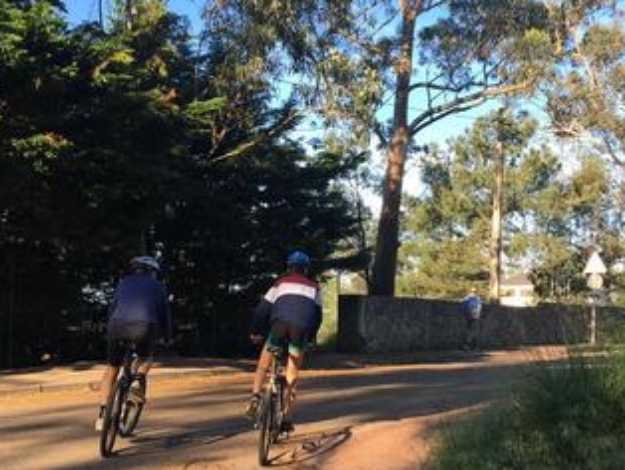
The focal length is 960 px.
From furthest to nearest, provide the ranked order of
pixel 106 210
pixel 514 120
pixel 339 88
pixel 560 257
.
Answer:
pixel 560 257, pixel 514 120, pixel 339 88, pixel 106 210

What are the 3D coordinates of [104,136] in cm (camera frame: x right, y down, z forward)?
(-377, -178, 1766)

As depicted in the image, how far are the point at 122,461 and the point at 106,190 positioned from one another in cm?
1011

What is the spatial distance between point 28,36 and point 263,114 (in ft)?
32.1

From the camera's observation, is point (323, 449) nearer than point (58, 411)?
Yes

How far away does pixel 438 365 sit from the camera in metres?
24.5

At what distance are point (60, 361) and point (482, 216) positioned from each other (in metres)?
53.1

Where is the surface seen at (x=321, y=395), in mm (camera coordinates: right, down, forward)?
(136, 2433, 14523)

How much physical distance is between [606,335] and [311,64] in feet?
59.3

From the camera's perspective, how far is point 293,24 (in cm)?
2408

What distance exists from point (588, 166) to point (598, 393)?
40092mm

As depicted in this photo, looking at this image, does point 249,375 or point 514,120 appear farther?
point 514,120

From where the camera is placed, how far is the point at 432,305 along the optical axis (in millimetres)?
32843

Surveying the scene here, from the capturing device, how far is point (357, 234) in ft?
97.7

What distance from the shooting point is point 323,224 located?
27.8 metres

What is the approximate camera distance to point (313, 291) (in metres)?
8.84

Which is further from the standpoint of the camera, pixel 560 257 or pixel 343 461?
pixel 560 257

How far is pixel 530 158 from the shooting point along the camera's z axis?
6833 centimetres

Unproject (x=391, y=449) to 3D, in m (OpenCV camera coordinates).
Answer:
(0.71, 1.92, 8.56)

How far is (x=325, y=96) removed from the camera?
26.0 meters

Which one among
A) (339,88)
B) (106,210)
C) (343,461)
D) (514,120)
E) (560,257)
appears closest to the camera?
(343,461)

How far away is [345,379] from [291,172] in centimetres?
953

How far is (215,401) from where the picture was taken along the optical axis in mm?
13635
